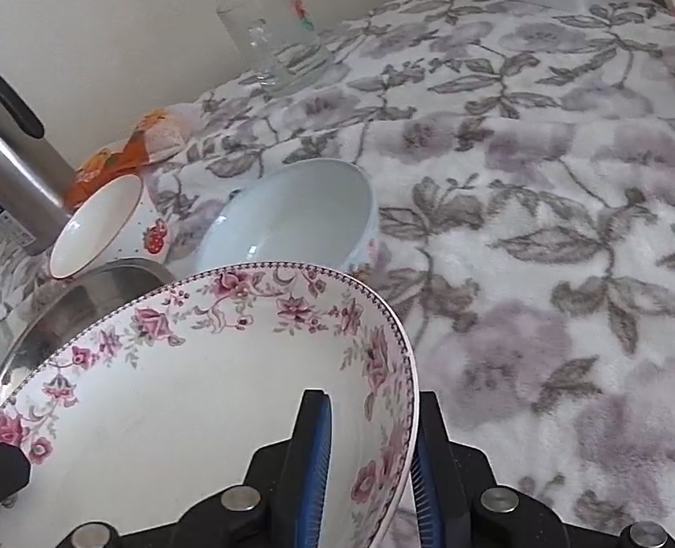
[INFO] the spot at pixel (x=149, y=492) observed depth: 0.16 m
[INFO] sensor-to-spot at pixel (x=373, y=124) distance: 0.37 m
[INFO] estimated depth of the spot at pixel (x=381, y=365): 0.14 m
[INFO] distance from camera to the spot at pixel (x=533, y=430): 0.20 m
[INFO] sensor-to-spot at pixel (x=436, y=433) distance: 0.10 m
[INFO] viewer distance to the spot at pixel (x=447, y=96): 0.38 m
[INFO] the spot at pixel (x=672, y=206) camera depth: 0.23 m
